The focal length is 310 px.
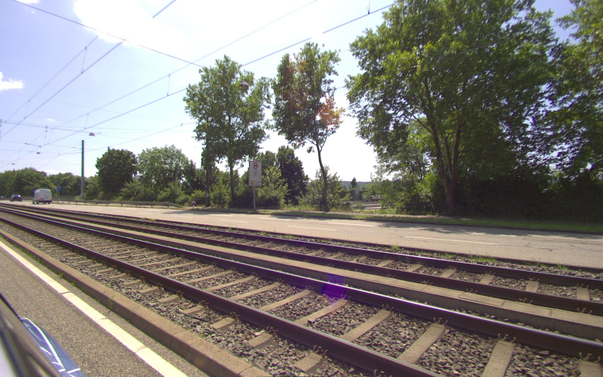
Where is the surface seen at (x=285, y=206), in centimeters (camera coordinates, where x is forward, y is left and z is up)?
(3457, 128, -209)

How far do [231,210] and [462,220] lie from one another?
2054 cm

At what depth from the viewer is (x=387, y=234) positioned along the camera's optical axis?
12403mm

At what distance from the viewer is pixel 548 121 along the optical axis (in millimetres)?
22650

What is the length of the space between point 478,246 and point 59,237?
14.3m

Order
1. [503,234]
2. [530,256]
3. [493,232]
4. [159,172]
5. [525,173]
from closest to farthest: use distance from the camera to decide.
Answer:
[530,256] < [503,234] < [493,232] < [525,173] < [159,172]

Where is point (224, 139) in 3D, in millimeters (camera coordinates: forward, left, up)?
(40425, 9302, 5944)

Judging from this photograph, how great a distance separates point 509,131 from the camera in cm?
2225

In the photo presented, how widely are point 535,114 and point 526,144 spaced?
3292mm

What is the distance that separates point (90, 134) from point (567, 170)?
4517cm

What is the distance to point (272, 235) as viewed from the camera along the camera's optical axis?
11.2 m

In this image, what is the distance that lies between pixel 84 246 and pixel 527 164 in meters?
28.2

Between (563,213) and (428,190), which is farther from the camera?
(428,190)

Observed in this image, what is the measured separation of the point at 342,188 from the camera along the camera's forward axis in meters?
35.2

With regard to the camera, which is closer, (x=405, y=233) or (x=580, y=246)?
(x=580, y=246)

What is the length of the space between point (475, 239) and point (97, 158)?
73.0 meters

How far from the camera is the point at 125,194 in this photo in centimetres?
5393

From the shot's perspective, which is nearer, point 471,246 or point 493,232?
point 471,246

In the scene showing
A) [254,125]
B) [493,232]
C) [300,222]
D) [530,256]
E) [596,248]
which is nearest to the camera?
[530,256]

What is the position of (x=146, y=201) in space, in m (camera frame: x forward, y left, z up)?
(49.40, 23.73, -2.19)

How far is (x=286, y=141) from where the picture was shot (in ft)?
98.3

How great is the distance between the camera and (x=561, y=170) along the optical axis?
21854mm

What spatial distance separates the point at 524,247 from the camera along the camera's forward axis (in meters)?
9.11
